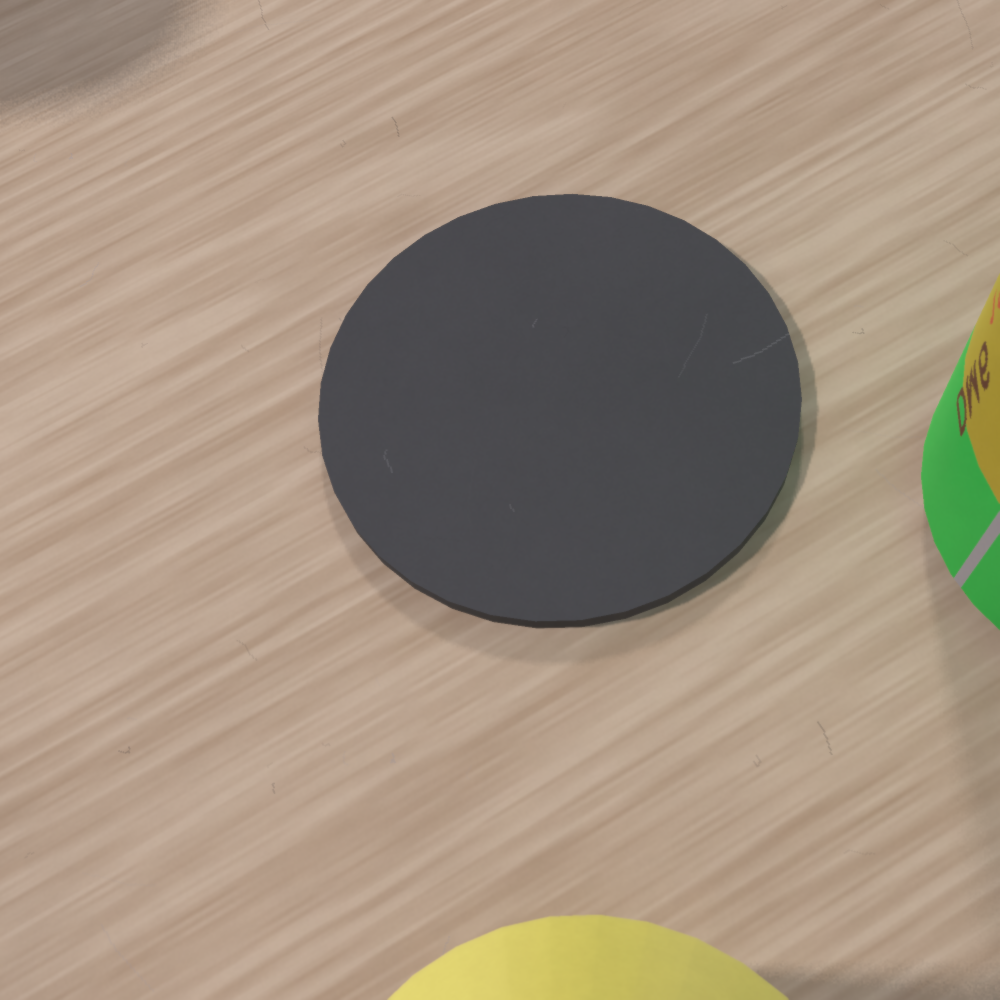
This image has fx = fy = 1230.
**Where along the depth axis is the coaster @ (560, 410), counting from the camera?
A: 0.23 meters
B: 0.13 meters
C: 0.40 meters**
A

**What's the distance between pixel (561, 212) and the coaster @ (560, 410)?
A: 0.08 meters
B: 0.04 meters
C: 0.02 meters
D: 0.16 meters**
B

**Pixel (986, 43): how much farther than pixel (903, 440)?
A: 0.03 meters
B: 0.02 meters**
A

